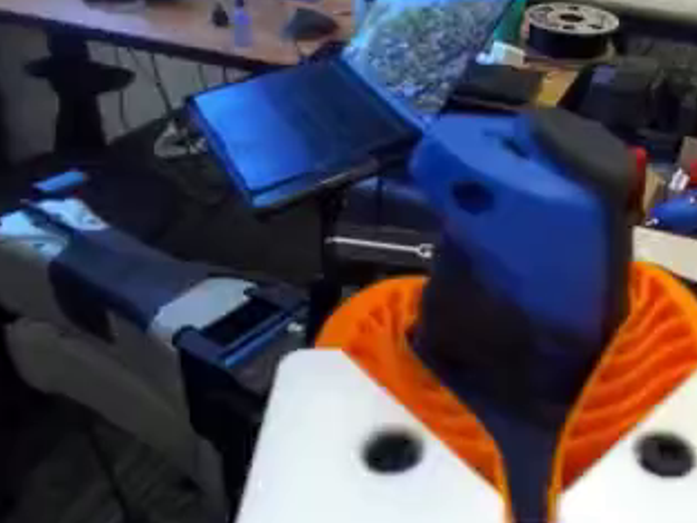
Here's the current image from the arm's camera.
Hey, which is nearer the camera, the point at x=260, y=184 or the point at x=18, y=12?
the point at x=260, y=184
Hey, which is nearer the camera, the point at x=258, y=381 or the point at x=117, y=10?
the point at x=258, y=381
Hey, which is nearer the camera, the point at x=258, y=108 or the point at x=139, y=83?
the point at x=258, y=108
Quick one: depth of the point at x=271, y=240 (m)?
2.49 meters
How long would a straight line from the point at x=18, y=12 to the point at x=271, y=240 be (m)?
0.90 meters
